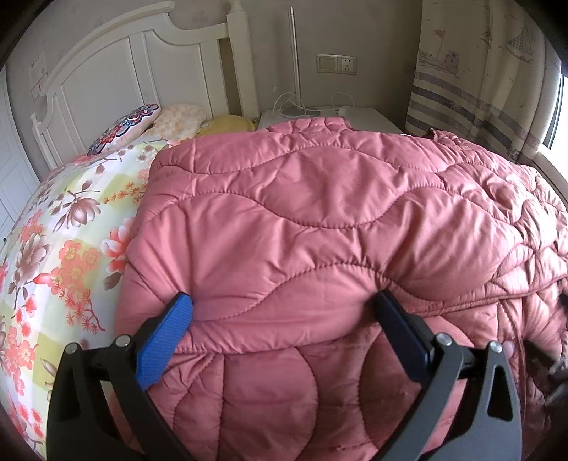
> What's the range from the camera to pixel (447, 264)? In centimeters, please.
About 9.1 cm
> What's the range from the camera to pixel (240, 285)? In centimeters, please.
About 9.6 cm
> What's the range from the camera to pixel (311, 359)? In centimeters, please.
About 9.0 cm
